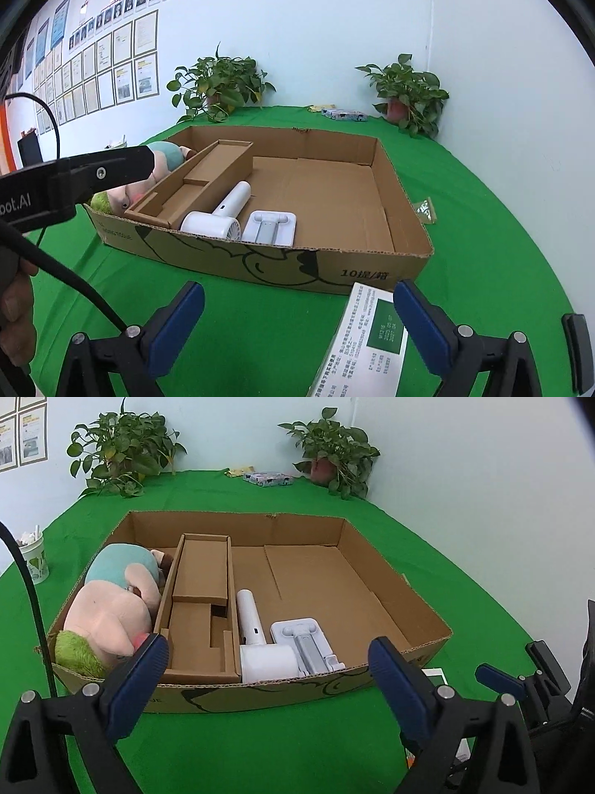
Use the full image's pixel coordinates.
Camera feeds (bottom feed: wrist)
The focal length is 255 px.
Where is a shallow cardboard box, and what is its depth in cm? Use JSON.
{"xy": [248, 694], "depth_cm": 19.9}
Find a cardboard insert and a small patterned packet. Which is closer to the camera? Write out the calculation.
Cardboard insert: pixel (199, 608), depth ≈ 29.2 cm
Small patterned packet: pixel (268, 479), depth ≈ 95.5 cm
Compare the depths: 29.2 < 95.5
Closer: cardboard insert
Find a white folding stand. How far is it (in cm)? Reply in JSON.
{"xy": [306, 645], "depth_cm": 28.0}
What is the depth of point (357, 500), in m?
1.01
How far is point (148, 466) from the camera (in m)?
0.79
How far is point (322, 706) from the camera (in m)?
0.24
